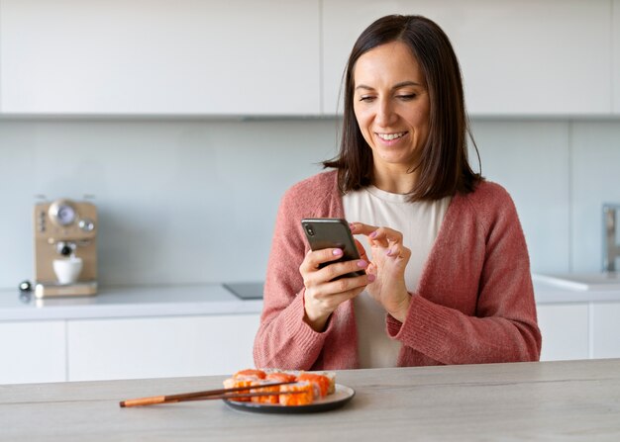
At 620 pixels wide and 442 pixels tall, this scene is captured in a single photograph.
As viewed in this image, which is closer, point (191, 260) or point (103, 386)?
point (103, 386)

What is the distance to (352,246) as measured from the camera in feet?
4.42

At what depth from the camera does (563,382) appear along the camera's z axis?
1.37 metres

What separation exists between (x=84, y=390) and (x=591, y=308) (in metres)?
1.94

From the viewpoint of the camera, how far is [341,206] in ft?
5.58

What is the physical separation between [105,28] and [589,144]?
1827 mm

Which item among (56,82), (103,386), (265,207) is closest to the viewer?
(103,386)

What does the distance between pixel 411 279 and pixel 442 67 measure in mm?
396

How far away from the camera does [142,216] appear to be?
3080mm

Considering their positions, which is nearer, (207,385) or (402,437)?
(402,437)

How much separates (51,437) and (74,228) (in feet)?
5.95

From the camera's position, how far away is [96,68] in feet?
8.82

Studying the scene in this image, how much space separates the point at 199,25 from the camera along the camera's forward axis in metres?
2.74

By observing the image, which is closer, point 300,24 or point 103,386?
point 103,386

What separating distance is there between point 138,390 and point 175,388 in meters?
0.06

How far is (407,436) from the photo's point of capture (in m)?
1.06

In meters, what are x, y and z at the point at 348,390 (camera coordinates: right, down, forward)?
(0.05, 0.24, 1.24)

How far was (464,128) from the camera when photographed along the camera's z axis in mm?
1703

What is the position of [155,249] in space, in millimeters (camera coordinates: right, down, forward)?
(-536, 100, 3092)

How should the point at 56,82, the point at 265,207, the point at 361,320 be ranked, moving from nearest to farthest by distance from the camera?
the point at 361,320, the point at 56,82, the point at 265,207

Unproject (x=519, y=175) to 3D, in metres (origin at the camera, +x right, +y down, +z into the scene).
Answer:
(0.78, -0.17, 3.30)

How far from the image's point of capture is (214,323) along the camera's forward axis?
8.54 ft

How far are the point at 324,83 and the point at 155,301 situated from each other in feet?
2.82
